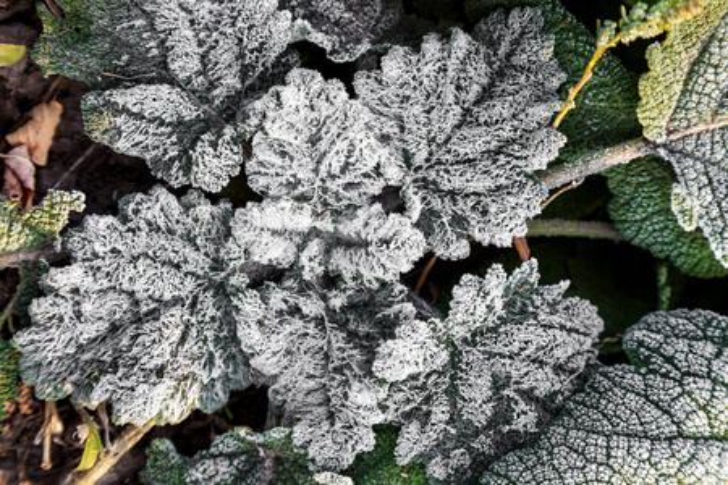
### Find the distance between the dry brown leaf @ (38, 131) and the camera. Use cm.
44.4

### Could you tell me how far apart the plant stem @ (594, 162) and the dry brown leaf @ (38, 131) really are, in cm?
23.4

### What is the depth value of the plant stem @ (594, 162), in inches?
17.0

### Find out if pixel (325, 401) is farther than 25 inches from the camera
no

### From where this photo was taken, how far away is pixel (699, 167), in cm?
42.4

